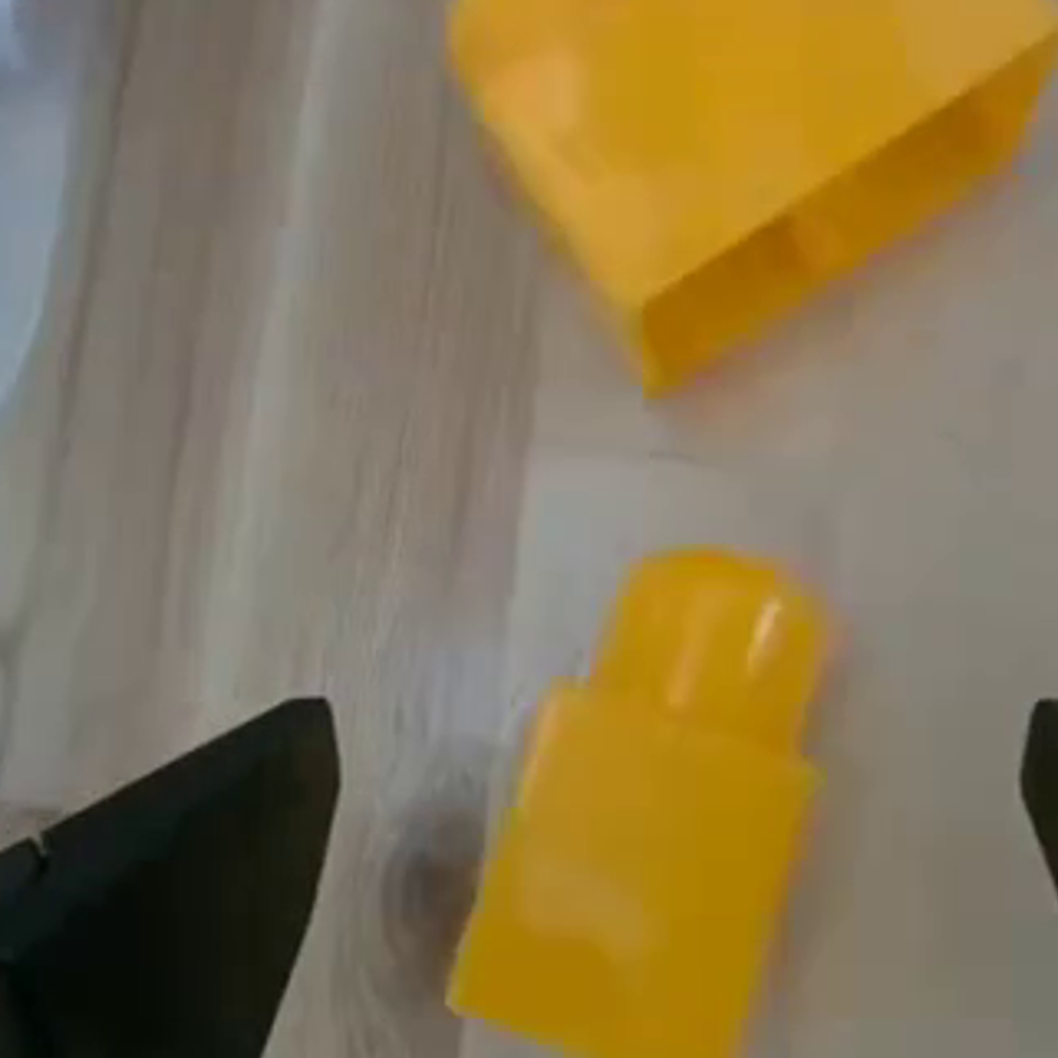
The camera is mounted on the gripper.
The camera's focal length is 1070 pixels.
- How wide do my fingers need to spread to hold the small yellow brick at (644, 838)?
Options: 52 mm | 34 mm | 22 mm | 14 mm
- 34 mm
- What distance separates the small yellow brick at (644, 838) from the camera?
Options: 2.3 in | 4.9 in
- 4.9 in
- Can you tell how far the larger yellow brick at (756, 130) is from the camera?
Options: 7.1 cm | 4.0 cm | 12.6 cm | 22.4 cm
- 12.6 cm
